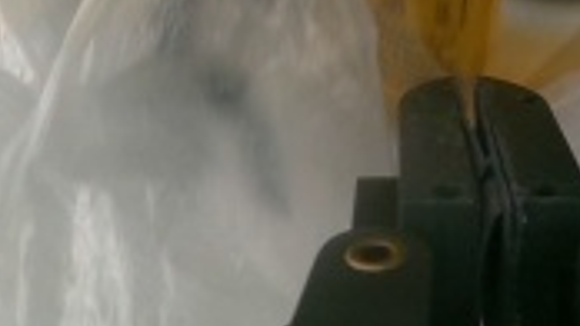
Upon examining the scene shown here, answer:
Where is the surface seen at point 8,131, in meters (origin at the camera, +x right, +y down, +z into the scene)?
(-0.067, -0.008, 0.186)

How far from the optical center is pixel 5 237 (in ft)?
0.603

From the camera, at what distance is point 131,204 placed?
0.179 meters

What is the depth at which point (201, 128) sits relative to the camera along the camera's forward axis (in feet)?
0.574

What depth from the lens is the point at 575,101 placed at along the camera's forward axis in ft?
0.505

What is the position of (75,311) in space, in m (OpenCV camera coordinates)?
(-0.049, 0.034, 0.182)

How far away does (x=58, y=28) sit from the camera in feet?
0.607

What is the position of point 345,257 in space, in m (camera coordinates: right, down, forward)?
(0.006, 0.009, 0.071)

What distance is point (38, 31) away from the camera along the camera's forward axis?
0.187 m

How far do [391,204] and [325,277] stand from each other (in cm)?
2.1

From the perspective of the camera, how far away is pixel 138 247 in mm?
178

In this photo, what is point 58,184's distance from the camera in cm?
18.1

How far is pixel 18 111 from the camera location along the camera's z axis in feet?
0.611
